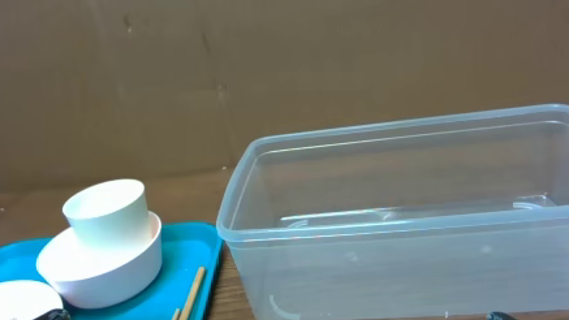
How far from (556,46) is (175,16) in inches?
19.07

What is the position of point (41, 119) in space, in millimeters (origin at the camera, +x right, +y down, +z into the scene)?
(-371, -62, 635)

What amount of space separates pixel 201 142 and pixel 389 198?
11.92 inches

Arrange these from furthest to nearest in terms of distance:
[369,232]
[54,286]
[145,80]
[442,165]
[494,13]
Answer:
[145,80], [494,13], [442,165], [54,286], [369,232]

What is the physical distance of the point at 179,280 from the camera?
404 millimetres

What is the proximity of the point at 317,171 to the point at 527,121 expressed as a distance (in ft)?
0.682

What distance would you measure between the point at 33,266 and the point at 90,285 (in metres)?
0.169

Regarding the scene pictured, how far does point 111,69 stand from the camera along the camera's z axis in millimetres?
595

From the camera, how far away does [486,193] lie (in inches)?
17.47

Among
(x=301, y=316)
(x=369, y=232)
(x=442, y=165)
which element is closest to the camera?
(x=369, y=232)

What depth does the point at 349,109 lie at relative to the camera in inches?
23.31

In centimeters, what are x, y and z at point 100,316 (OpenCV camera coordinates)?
(-16.8, 14.3, 37.4)

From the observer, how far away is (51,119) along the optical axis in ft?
2.083

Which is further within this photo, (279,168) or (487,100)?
(487,100)

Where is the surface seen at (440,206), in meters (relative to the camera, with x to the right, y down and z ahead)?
(0.167, 0.050, 0.452)

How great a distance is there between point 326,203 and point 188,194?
0.717 ft

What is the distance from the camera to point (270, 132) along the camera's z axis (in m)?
0.615

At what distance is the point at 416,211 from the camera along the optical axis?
0.452m

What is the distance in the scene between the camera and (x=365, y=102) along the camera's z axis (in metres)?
0.586

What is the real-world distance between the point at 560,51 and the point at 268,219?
0.423 m

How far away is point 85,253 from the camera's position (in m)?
0.387

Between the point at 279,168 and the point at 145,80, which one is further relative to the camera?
the point at 145,80

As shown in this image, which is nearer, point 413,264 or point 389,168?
point 413,264
